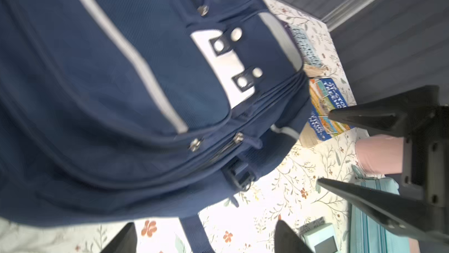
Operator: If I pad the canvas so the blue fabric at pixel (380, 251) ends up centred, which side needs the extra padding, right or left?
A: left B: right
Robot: B
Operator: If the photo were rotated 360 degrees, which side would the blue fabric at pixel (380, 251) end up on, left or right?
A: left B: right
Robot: B
